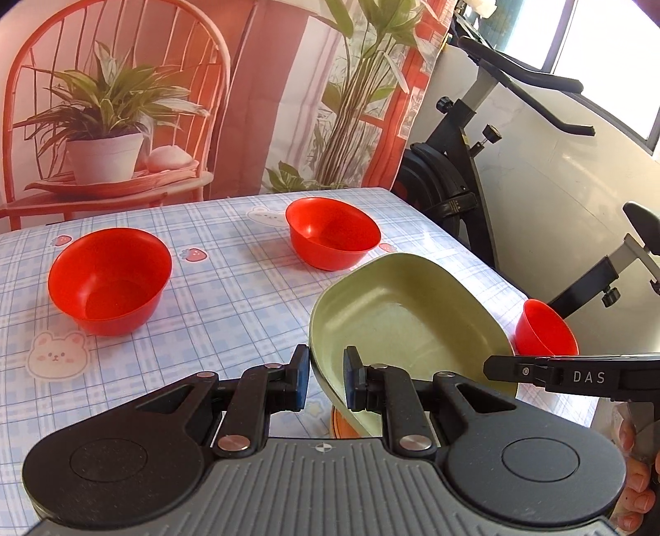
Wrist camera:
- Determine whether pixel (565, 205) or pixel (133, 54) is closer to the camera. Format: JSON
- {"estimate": "pixel (133, 54)"}
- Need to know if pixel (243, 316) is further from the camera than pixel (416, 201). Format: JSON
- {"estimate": false}
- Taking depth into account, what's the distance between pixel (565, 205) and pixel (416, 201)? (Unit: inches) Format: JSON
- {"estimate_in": 19.6}
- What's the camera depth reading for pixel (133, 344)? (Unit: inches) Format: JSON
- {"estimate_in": 8.0}
